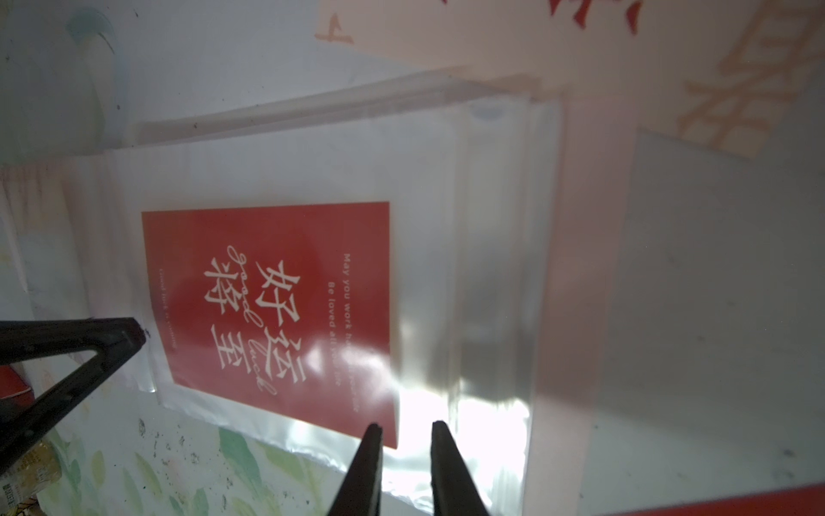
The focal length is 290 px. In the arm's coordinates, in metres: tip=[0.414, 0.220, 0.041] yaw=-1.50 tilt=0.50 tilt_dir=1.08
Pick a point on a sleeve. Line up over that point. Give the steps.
Sleeve: at (491, 267)
Going straight down, the gripper lands at: (430, 393)
Gap right in the image ≈ 0.020 m
Gap up in the image ≈ 0.050 m
Image right, in the arm's axes = (cos(yaw), sin(yaw)) = (cos(-1.50), sin(-1.50)) = (0.071, -0.997)
Image up, in the arm's axes = (-sin(yaw), cos(yaw)) = (0.997, 0.071)
Move = gap right × image right + gap up × image up = 0.020 × (0.071, -0.997) + 0.050 × (0.997, 0.071) = (0.051, -0.016) m
Target = tip + move = (0.414, 0.220) + (0.051, -0.016) = (0.465, 0.204) m
Distance to move = √(0.051² + (-0.016)²) = 0.053 m
Lined up before the move (within 0.02 m)? 0.053 ≥ 0.02, so no
